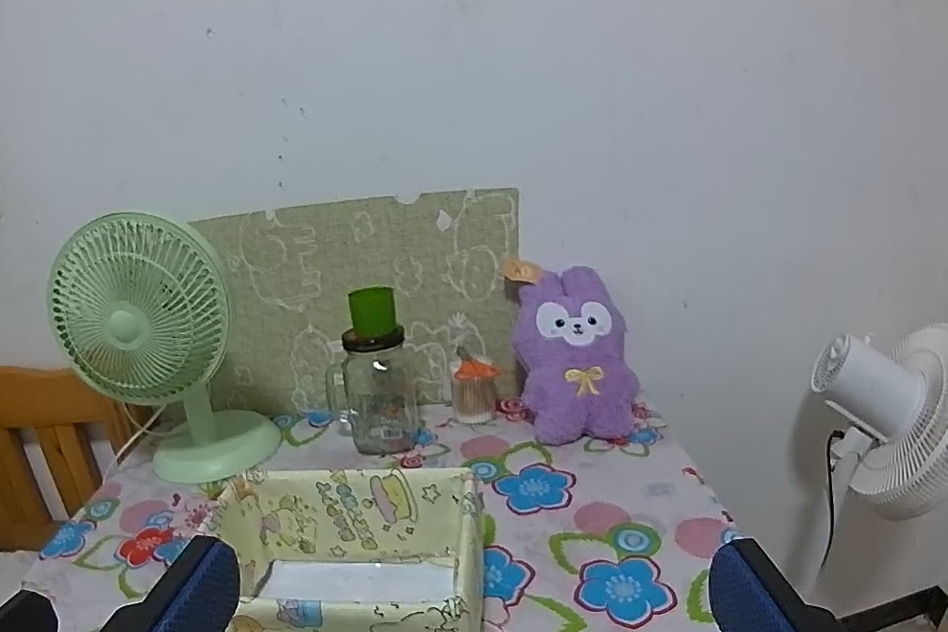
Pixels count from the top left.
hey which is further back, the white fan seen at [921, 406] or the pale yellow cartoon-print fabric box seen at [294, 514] the white fan
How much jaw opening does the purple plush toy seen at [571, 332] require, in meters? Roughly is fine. ~0.12 m
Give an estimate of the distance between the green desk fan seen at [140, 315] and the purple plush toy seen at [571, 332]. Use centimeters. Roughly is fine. ~48 cm
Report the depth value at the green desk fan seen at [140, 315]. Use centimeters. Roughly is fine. ~52 cm
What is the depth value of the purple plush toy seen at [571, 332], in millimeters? ~683 mm
